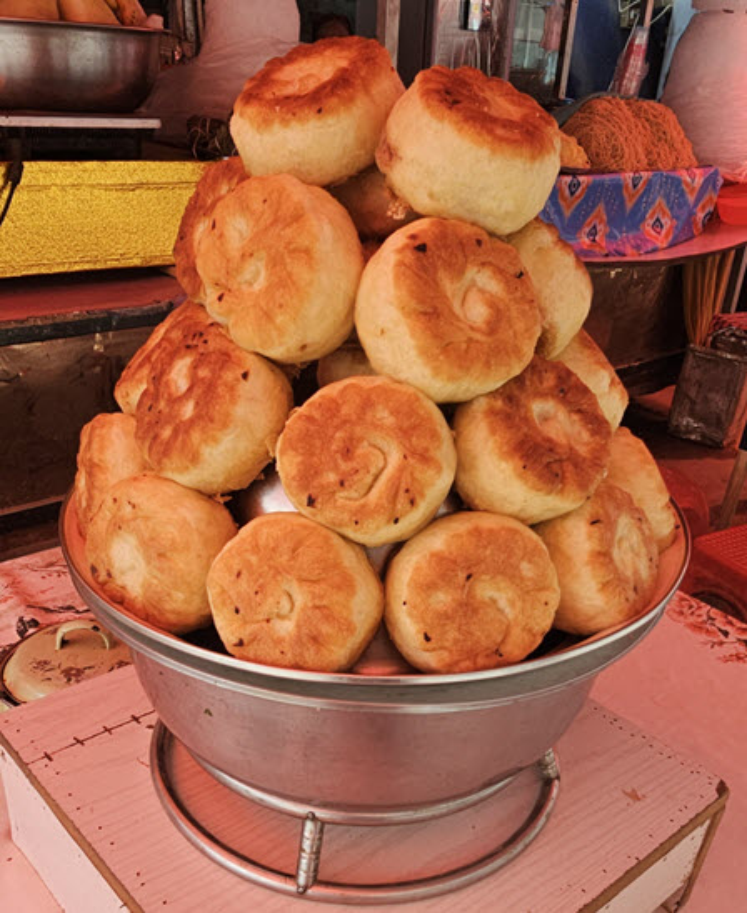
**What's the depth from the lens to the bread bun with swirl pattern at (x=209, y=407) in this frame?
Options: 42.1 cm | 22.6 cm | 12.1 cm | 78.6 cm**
78.6 cm

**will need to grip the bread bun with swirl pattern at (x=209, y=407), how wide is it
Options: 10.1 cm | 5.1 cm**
10.1 cm

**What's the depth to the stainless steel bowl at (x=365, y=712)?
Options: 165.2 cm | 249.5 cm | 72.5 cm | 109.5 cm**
72.5 cm

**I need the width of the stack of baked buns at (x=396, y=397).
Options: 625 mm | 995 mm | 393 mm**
393 mm

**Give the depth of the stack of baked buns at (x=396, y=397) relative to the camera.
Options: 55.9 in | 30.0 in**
30.0 in

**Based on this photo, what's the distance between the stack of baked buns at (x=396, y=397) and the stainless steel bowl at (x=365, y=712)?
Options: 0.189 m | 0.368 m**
0.189 m

